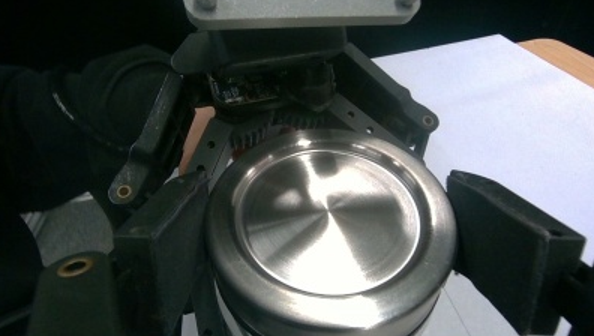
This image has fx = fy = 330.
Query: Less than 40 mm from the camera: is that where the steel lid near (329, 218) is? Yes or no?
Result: no
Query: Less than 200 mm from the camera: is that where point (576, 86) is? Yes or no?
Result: no
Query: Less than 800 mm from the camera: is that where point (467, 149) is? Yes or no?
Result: yes
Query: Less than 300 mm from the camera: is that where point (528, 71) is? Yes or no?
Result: no
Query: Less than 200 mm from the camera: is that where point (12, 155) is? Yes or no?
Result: no
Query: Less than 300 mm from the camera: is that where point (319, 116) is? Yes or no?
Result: yes
